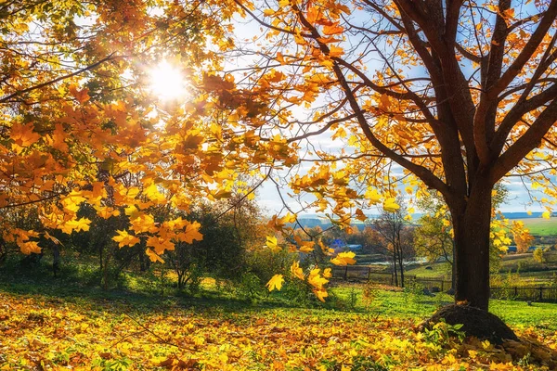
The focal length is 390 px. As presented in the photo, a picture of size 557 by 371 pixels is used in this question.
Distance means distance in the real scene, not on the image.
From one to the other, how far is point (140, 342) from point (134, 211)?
3735mm

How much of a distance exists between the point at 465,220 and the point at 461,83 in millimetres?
1796

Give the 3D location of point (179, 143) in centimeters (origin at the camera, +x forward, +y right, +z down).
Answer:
(190, -48, -21)

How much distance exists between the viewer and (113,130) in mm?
4887

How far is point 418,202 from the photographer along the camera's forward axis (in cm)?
943

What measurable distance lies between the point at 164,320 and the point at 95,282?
7.07m

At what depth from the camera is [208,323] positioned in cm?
911

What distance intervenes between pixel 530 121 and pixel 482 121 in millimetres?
3499

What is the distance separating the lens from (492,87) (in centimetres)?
412

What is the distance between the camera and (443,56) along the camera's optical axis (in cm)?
462

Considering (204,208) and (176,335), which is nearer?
(176,335)

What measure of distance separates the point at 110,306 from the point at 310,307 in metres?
6.62

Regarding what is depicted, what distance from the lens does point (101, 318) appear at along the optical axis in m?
8.23

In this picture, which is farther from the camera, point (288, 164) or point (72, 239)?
point (72, 239)

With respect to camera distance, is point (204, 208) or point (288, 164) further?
point (204, 208)

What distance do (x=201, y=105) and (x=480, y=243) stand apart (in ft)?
14.9

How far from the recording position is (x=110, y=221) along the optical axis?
15562 mm

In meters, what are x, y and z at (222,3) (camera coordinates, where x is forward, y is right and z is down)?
(4.59, -0.66, -2.15)

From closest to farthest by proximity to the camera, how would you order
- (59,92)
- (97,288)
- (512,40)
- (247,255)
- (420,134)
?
(59,92) → (512,40) → (420,134) → (97,288) → (247,255)

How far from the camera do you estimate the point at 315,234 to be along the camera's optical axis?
2438 millimetres

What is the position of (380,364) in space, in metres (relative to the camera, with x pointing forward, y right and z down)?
(3.27, 0.85, 1.50)

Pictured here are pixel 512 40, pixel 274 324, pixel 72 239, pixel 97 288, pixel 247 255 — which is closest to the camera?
pixel 512 40

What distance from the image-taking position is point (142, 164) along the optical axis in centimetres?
208
